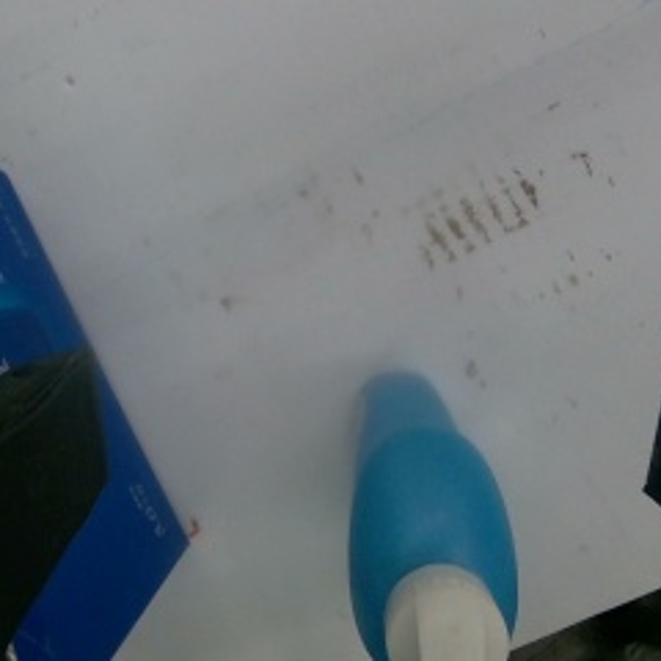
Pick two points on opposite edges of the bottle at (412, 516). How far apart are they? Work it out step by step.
Real size ≈ 4.6 cm
Opposite edges: (353, 516), (505, 516)
Size in the image = 505 - 353 = 152 px
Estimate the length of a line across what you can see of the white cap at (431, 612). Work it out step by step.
Real size ≈ 3.0 cm
Opposite edges: (386, 612), (499, 612)
Size in the image = 499 - 386 = 113 px
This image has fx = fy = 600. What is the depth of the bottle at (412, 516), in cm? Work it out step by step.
Distance = focal length · real size / size in the image = 600 · 4.6 / 152 = 18.2 cm
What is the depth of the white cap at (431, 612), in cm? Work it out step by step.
Distance = focal length · real size / size in the image = 600 · 3.0 / 113 = 15.9 cm
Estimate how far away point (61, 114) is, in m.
0.341
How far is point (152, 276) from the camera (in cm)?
34.6
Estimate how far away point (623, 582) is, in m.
0.344
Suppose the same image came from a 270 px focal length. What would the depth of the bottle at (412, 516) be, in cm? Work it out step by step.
Distance = focal length · real size / size in the image = 270 · 4.6 / 152 = 8.2 cm
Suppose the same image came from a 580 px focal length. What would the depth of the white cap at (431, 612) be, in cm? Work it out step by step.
Distance = focal length · real size / size in the image = 580 · 3.0 / 113 = 15.4 cm
